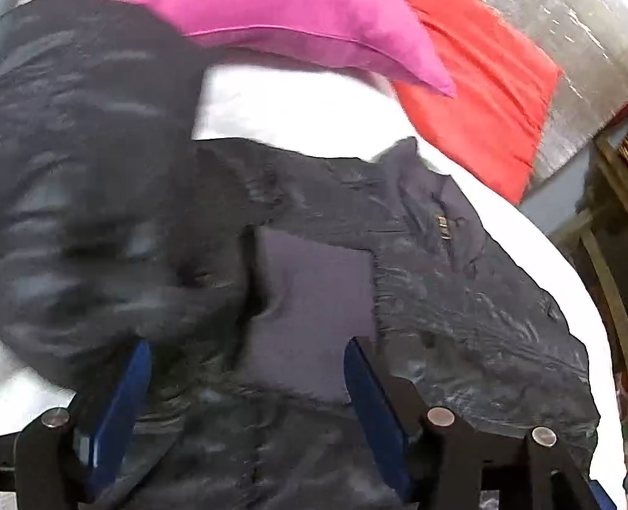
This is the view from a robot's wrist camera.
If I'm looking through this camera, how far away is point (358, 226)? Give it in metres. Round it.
0.30 m
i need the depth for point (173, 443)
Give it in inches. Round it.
5 in
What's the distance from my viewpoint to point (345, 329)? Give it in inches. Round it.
9 in
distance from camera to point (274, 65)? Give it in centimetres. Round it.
33 cm
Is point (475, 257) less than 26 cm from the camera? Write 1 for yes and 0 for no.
0
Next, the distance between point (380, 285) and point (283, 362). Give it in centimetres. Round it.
11 cm
